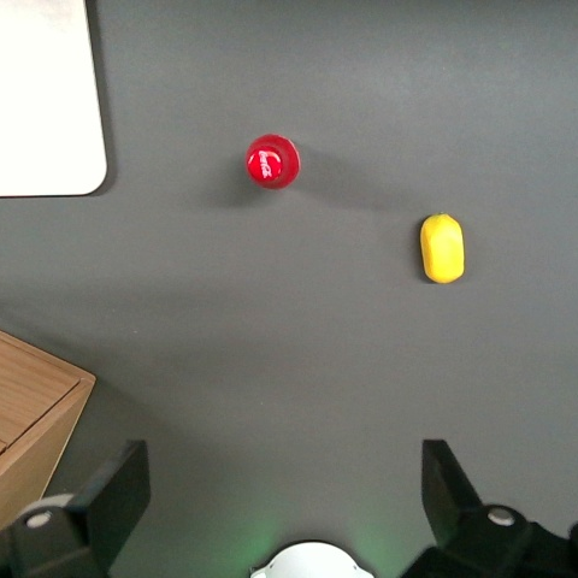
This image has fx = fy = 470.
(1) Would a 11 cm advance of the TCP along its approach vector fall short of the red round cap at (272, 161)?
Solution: Yes.
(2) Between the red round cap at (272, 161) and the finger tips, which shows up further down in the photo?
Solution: In the photo, the finger tips appear further down.
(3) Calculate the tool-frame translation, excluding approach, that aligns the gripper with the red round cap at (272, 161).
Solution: Move 2.0 cm to the left and 12.6 cm up.
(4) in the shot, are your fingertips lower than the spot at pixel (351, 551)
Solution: No.
